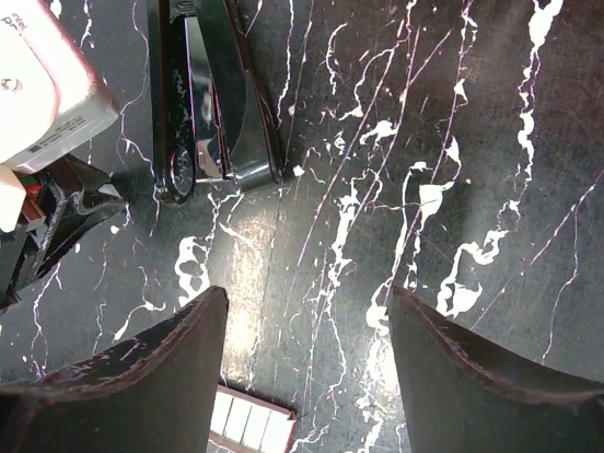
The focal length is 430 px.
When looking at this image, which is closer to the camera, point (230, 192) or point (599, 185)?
point (599, 185)

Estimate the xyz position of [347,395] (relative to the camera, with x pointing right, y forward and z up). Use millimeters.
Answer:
(29, 270, -109)

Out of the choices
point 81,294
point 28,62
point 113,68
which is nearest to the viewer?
point 28,62

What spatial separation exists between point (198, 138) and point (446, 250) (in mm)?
158

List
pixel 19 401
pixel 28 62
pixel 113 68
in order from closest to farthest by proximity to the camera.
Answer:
pixel 19 401 < pixel 28 62 < pixel 113 68

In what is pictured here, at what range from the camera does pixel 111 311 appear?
30.5 centimetres

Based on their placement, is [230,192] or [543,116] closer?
[543,116]

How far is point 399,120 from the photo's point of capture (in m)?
0.247

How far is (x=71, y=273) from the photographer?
31.0 cm

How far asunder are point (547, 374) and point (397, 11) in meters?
0.224

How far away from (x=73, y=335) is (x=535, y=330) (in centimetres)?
31.3

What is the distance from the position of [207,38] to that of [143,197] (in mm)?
111

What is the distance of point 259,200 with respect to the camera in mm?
272

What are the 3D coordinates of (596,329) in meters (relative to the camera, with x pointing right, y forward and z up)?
(0.166, 0.232, -0.058)

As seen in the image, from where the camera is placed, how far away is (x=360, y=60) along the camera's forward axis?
24.9cm

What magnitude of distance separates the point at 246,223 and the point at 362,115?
97 millimetres

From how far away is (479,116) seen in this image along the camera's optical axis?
237mm

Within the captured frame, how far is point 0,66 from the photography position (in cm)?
12.3

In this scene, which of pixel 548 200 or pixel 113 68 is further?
pixel 113 68

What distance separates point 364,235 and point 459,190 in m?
0.060

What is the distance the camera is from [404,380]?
121 mm

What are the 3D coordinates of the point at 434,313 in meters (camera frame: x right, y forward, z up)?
(0.036, 0.114, -0.023)

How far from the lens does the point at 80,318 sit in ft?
1.024
